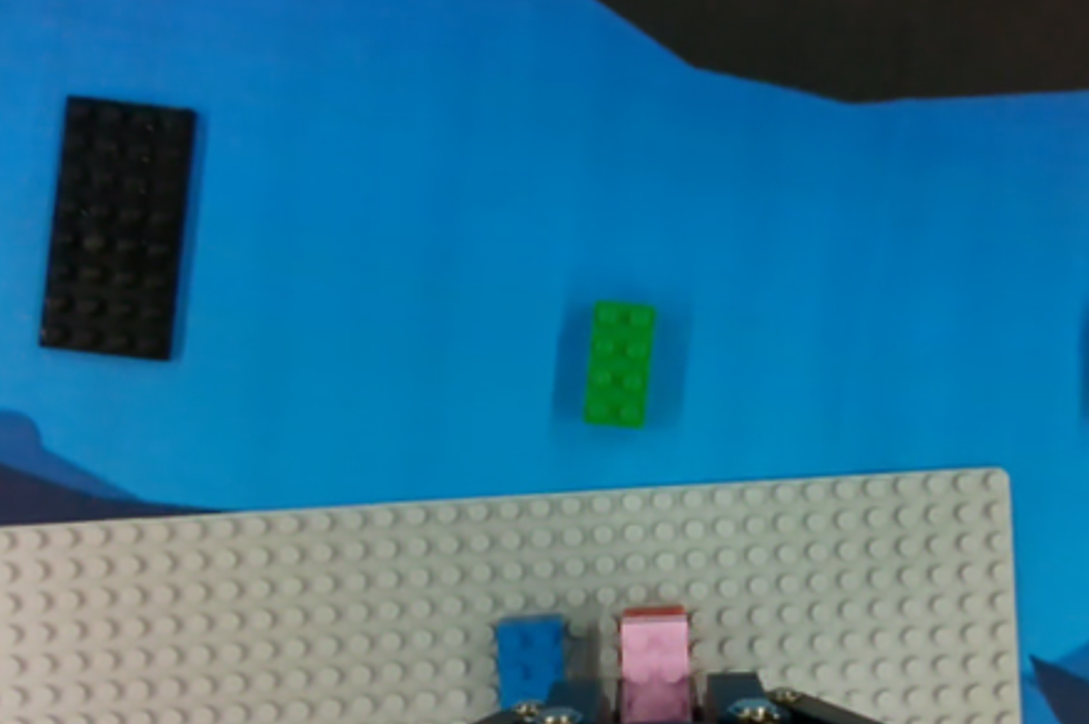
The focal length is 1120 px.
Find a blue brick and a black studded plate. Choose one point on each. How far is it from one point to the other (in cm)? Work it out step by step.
Blue brick: pixel (527, 633), depth ~ 28.1 cm
Black studded plate: pixel (107, 313), depth ~ 28.5 cm
Offset across the image ~ 13.4 cm
Depth offset = 28.5 - 28.1 = 0.4 cm
Total distance = sqrt(offset across the image**2 + depth offset**2) = sqrt(13.4**2 + 0.4**2) = 13.4 cm
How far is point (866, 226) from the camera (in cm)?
29.7
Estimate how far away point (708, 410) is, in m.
0.30
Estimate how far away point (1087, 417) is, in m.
0.30
